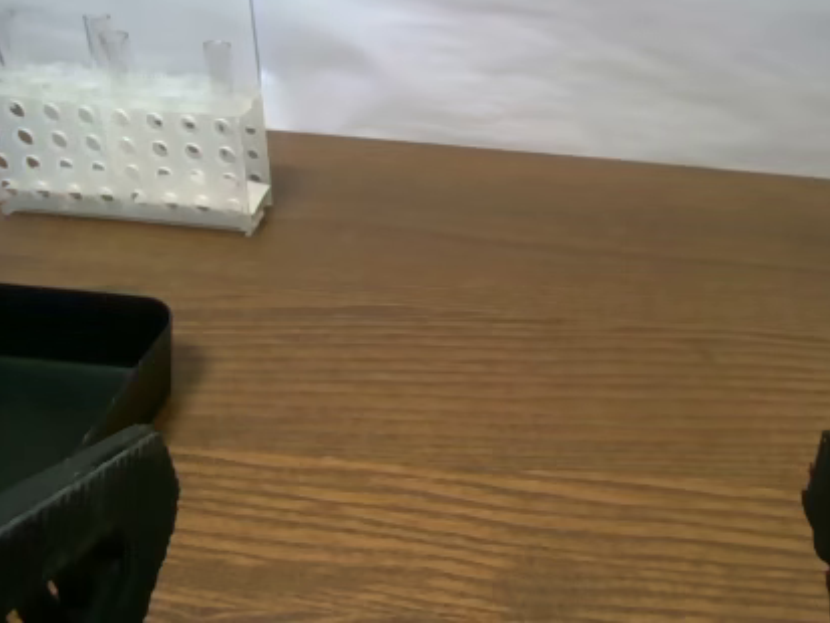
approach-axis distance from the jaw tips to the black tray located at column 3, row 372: 15.9 cm
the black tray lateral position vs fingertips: Left: 25.7 cm
